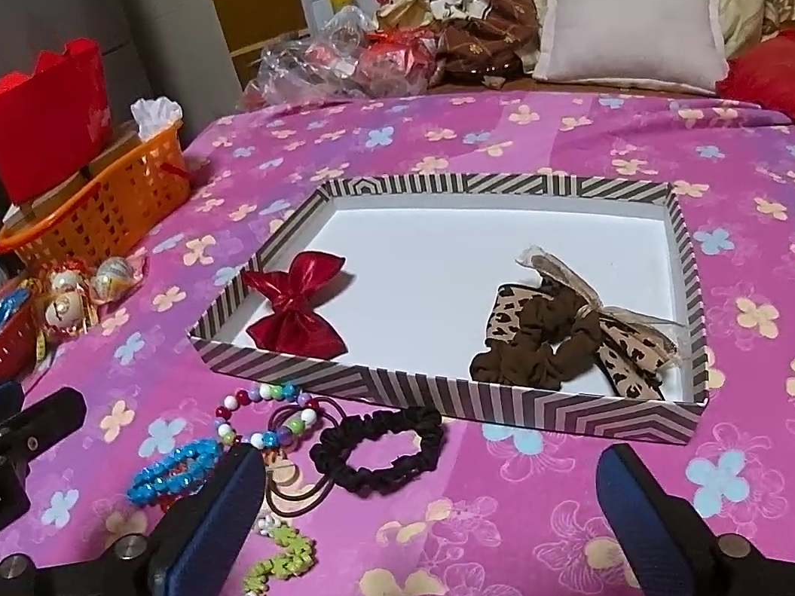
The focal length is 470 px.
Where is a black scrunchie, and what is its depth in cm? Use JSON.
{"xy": [337, 441], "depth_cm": 25.3}
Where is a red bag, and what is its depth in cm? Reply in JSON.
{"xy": [49, 117], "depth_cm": 39.4}
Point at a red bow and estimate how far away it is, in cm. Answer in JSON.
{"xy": [292, 328], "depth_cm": 31.7}
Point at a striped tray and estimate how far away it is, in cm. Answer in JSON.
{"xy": [610, 417], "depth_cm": 21.5}
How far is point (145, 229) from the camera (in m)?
0.57
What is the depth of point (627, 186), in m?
0.35
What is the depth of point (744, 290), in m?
0.28
